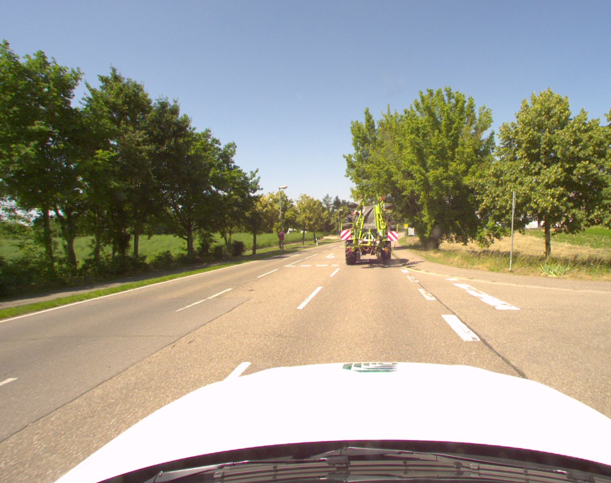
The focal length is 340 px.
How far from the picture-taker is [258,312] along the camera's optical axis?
693 cm

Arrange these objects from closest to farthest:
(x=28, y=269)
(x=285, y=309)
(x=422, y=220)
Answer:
(x=285, y=309)
(x=28, y=269)
(x=422, y=220)

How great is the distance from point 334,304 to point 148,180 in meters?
16.6

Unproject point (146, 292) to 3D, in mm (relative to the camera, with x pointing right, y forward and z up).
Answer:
(-4349, 10598, -1410)

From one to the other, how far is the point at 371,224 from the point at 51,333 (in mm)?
10714

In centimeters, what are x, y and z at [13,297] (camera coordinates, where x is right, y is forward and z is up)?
(-1008, 1416, -196)

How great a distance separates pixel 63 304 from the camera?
930 cm

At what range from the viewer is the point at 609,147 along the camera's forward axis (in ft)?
45.2

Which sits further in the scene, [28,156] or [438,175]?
[438,175]

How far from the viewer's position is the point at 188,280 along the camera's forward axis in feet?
42.4

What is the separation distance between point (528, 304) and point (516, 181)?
12.4 metres

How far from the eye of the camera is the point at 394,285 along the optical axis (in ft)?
31.6

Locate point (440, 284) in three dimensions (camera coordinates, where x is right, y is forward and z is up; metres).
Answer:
(4.06, 9.52, -1.27)

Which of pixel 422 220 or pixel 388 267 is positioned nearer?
pixel 388 267

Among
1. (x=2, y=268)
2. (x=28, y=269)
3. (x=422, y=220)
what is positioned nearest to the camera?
(x=2, y=268)

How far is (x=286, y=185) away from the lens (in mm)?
33301

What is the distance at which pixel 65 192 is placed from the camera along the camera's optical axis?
1815cm

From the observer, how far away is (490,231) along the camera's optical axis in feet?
74.8

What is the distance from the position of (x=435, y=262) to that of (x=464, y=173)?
38.3 feet

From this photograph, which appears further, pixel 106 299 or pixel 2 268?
pixel 2 268

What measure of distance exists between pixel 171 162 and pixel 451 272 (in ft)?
54.4

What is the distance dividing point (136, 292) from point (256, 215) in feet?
89.2

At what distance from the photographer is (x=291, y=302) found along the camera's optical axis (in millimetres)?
7863
